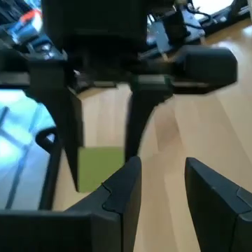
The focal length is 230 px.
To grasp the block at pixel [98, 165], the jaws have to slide left.
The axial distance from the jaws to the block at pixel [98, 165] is 1.7 in.
